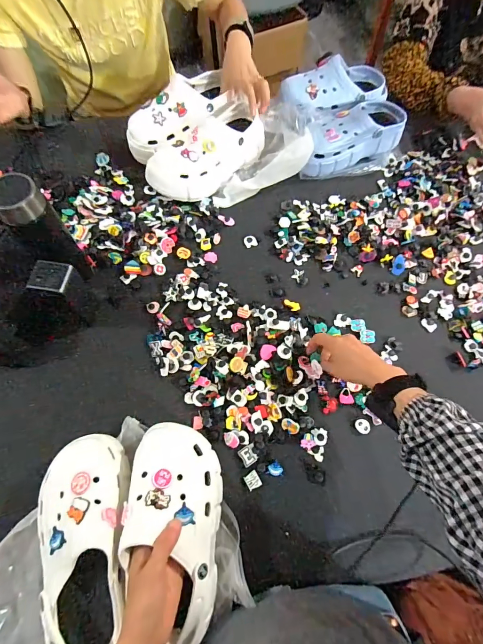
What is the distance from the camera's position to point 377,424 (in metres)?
0.525

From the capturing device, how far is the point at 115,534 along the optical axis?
384 mm

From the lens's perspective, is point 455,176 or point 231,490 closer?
point 231,490

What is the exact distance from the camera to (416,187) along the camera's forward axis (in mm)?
713

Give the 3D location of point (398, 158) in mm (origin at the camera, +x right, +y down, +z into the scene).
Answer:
(360, -377, 757)

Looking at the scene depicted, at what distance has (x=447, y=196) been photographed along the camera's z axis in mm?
700

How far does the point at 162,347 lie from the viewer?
0.560 meters

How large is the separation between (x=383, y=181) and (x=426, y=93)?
0.852 ft

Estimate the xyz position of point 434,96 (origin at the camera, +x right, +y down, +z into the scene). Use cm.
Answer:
(44.5, -52.1, 76.0)

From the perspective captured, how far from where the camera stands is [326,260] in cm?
64.4

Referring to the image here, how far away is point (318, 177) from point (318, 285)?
0.256 meters

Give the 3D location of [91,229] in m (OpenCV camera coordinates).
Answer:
(-0.280, -0.173, 0.623)

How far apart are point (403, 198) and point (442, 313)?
268 millimetres

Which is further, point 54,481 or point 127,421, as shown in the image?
point 127,421

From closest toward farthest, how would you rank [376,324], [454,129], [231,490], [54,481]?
[54,481], [231,490], [376,324], [454,129]

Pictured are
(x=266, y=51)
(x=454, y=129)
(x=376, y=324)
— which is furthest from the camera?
(x=266, y=51)

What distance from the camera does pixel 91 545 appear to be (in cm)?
36.9

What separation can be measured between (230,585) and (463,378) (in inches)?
19.30

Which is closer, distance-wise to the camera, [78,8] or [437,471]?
[437,471]

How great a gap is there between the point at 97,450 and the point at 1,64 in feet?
2.700

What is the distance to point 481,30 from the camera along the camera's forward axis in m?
0.843

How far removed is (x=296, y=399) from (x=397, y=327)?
23.7 centimetres

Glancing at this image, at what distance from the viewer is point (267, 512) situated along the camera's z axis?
0.473 meters
